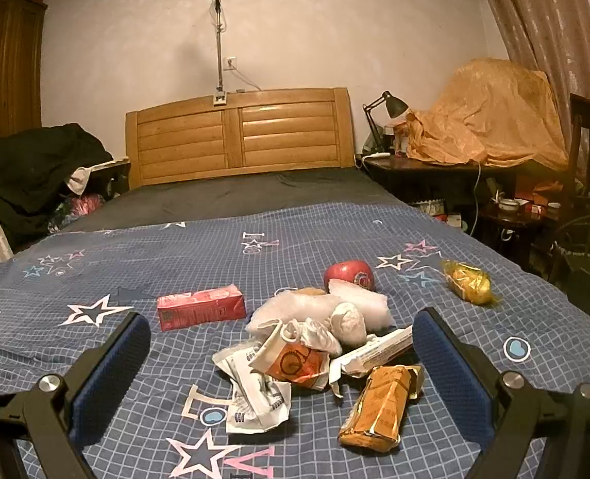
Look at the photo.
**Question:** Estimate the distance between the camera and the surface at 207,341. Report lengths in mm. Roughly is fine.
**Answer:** 392 mm.

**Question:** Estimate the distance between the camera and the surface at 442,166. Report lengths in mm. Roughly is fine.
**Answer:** 1369 mm.

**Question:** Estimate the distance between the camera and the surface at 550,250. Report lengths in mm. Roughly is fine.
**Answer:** 1082 mm.

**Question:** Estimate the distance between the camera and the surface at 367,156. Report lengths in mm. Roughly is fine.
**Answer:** 1709 mm.

